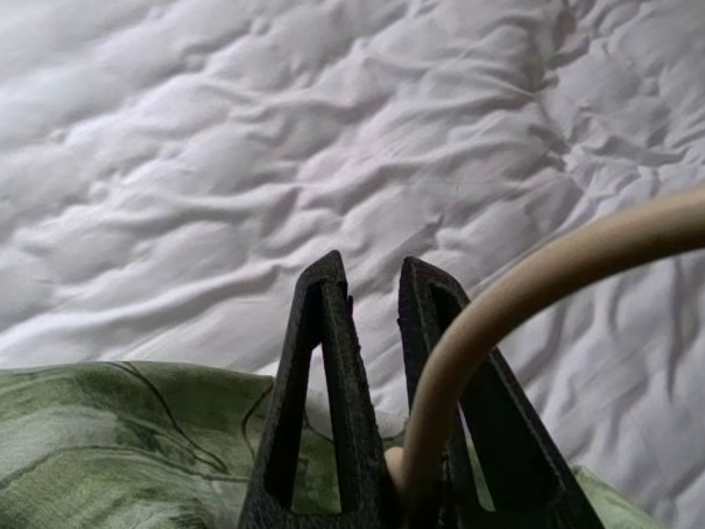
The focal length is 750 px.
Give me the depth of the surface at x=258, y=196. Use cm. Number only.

59.6

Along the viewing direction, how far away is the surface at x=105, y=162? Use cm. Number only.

59.2

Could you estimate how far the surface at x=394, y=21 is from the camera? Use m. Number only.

0.685

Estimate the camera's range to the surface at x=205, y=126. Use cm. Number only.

61.7

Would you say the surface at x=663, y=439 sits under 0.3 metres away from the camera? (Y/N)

N

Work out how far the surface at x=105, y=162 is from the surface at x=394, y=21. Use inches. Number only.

11.2

